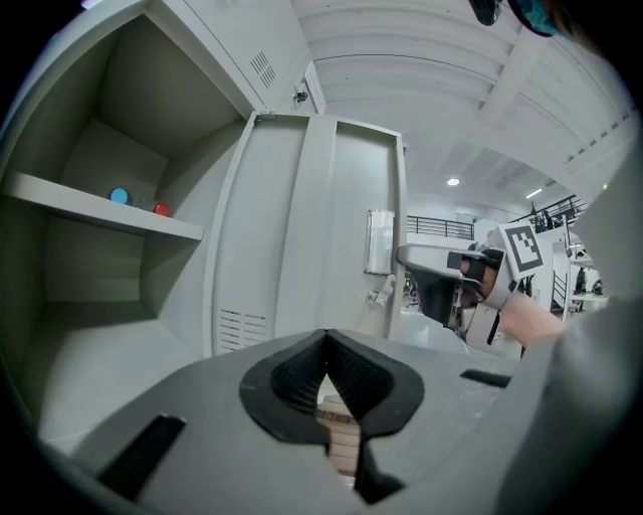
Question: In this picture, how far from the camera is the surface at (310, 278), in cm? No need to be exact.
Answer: Somewhere near 18 centimeters.

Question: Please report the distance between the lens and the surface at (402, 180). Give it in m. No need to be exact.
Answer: I'd estimate 0.21 meters.

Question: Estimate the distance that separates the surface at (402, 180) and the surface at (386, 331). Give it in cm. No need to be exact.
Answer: Roughly 23 centimeters in a straight line.

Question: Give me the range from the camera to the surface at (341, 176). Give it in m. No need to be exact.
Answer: It's about 0.21 meters away.

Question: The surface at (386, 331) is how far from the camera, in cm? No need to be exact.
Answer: It's roughly 19 centimeters from the lens.

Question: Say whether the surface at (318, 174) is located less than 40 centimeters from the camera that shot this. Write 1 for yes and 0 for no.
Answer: 1

